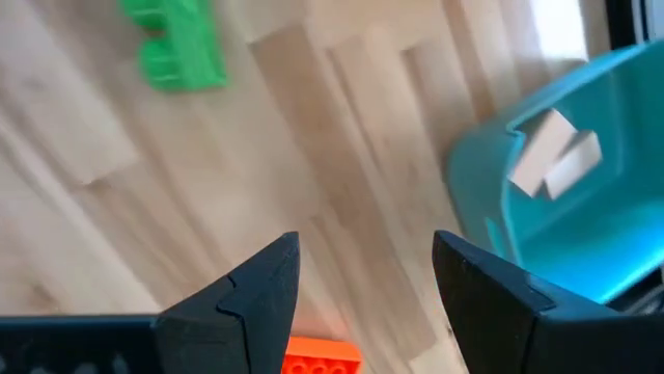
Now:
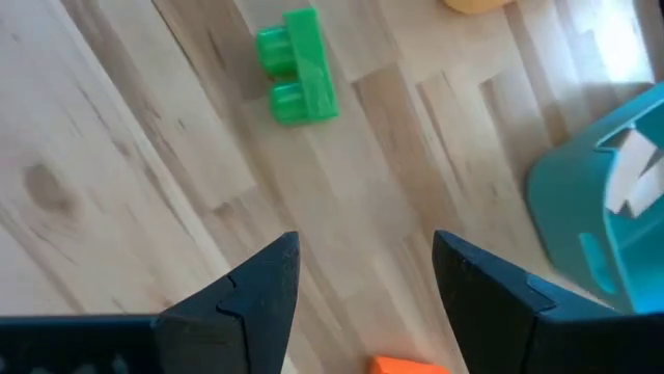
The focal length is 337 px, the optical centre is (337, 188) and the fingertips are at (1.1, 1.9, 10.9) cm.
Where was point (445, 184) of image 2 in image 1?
[359, 161]
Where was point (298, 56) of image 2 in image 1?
[168, 7]
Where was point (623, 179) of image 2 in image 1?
[537, 161]
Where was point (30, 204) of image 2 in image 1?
out of view
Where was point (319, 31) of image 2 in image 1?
out of view
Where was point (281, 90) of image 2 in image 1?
[151, 49]
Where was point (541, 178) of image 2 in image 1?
[462, 157]
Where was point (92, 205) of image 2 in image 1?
out of view
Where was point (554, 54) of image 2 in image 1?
[485, 23]
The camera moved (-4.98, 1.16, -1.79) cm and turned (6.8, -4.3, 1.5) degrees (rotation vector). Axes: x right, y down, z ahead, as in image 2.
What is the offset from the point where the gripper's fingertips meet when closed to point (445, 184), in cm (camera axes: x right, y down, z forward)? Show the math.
Match in image 1: (359, 161)
Lens distortion: small
With the camera's turn undone = (359, 161) rotated by (-6.8, 4.3, -1.5) degrees = (384, 200)
Shift in x = 384 - 445 = -61 px
Pixels from centre = 384 - 337 = 47 px
Depth = (focal length * move right - pixels from centre * move ahead) / shift = (337 * (-4.98) - 47 * (-1.79)) / (-61) = (-1678.26 - (-84.13)) / (-61) = -1594.13 / (-61) = 26.1 cm
Right of the camera = (x - centre x) * depth / focal length = (445 - 337) * 26.1 / 337 = 8.4 cm
Down from the camera = (y - centre y) * depth / focal length = (184 - 188) * 26.1 / 337 = -0.3 cm
Offset = (right, down, depth) - fingertips = (8.4, -0.3, 26.1) - (1.1, 1.9, 10.9) = (7.3, -2.2, 15.2) cm
Between the fingers? no
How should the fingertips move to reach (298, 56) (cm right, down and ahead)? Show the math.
Match in image 1: (168, 7)
Lens distortion: small
With the camera's turn undone = (168, 7) rotated by (-6.8, 4.3, -1.5) degrees = (203, 64)
Shift in x = 203 - 298 = -95 px
Pixels from centre = 203 - 337 = -134 px
Depth = (focal length * move right - pixels from centre * move ahead) / shift = (337 * (-4.98) - (-134) * (-1.79)) / (-95) = (-1678.26 - 239.86) / (-95) = -1918.12 / (-95) = 20.2 cm
Right of the camera = (x - centre x) * depth / focal length = (298 - 337) * 20.2 / 337 = -2.3 cm
Down from the camera = (y - centre y) * depth / focal length = (56 - 188) * 20.2 / 337 = -7.9 cm
Offset = (right, down, depth) - fingertips = (-2.3, -7.9, 20.2) - (1.1, 1.9, 10.9) = (-3.4, -9.8, 9.3) cm
Between the fingers? no
